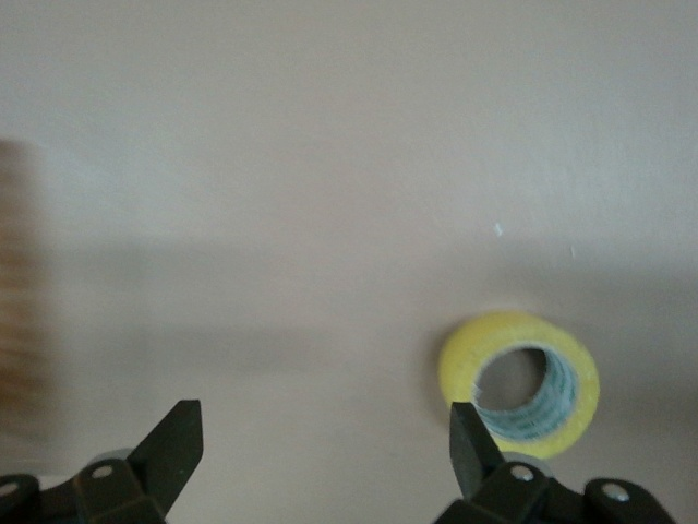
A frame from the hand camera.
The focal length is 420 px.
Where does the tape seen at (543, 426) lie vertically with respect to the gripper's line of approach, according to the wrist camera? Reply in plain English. Looks like 3.1 inches down.
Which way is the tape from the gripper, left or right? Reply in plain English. Right!
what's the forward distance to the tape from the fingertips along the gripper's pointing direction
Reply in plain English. Still 6.3 inches.
